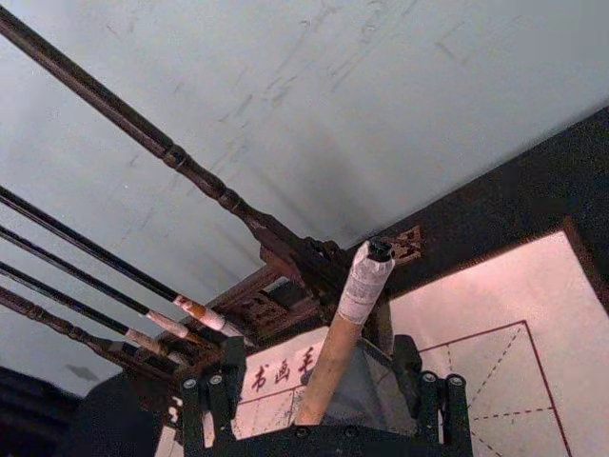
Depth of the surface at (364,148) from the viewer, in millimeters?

326 mm

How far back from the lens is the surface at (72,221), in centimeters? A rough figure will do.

45 cm

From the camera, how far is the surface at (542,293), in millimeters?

222 mm

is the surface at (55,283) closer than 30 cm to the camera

No

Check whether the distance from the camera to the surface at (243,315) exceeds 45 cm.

No

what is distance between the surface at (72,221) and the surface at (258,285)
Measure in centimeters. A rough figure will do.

30 cm

